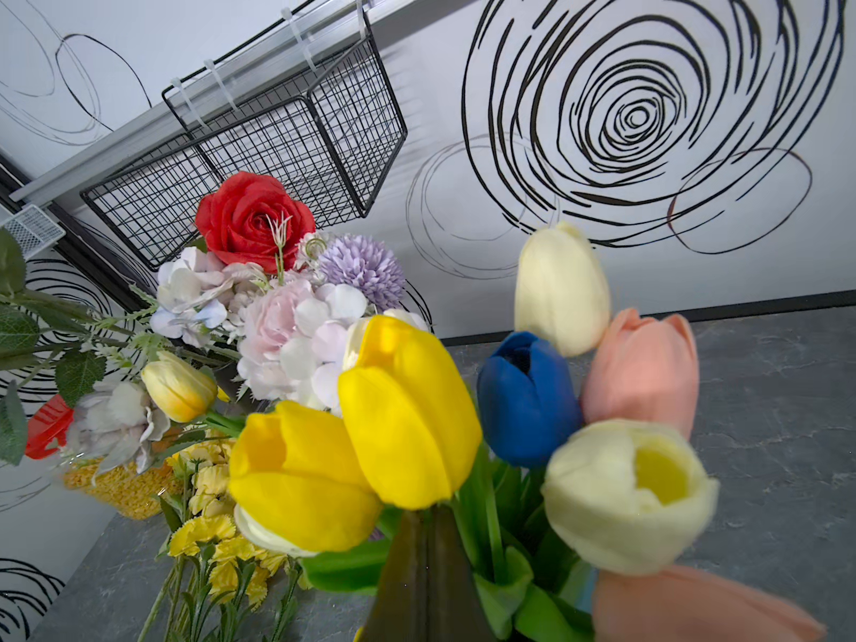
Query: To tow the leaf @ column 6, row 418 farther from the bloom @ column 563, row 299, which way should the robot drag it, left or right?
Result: left
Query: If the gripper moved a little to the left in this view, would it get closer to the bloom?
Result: no
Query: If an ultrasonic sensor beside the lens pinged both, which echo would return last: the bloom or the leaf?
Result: the leaf
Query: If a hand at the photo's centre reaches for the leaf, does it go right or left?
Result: left
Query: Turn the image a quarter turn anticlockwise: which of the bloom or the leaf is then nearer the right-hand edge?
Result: the leaf
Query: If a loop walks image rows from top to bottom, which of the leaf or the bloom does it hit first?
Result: the bloom
